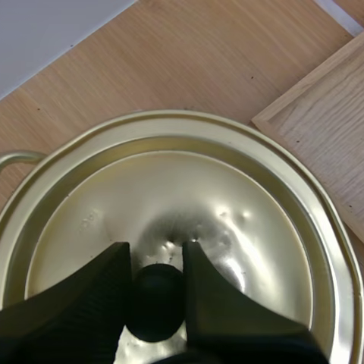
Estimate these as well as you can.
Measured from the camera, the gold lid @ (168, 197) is 15 cm away.
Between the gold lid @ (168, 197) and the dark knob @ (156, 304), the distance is 5 cm.
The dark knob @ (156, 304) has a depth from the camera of 11 cm.
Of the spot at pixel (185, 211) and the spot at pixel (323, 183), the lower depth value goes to the spot at pixel (185, 211).
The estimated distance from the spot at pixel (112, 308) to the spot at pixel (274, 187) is 9 cm.
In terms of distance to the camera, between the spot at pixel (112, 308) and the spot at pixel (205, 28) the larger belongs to the spot at pixel (205, 28).
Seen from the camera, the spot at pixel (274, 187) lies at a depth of 14 cm.
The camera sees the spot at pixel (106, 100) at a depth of 23 cm.
